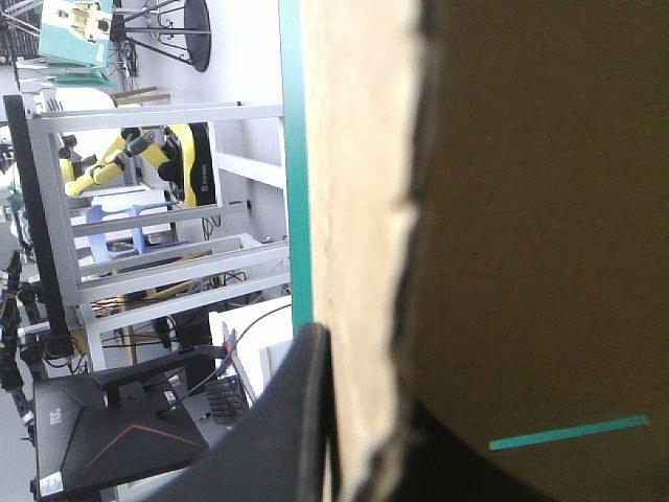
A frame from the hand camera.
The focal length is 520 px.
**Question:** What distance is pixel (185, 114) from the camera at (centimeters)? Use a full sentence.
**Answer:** From the viewpoint of this photo, pixel (185, 114) is 204 cm away.

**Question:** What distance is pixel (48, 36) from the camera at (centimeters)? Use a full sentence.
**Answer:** From the viewpoint of this photo, pixel (48, 36) is 318 cm away.

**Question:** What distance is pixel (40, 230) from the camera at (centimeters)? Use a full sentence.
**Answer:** From the viewpoint of this photo, pixel (40, 230) is 172 cm away.

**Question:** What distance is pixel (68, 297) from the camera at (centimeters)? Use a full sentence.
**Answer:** From the viewpoint of this photo, pixel (68, 297) is 187 cm away.

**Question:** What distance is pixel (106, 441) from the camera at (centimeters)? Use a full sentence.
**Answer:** From the viewpoint of this photo, pixel (106, 441) is 137 cm away.

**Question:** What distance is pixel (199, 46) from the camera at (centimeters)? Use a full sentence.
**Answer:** From the viewpoint of this photo, pixel (199, 46) is 335 cm away.

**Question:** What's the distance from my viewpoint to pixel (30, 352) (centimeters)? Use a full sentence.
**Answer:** Relative to the camera, pixel (30, 352) sits at a depth of 188 cm.

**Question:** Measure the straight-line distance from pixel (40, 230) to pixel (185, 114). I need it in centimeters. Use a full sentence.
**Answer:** The estimated distance from pixel (185, 114) to pixel (40, 230) is 68 cm.

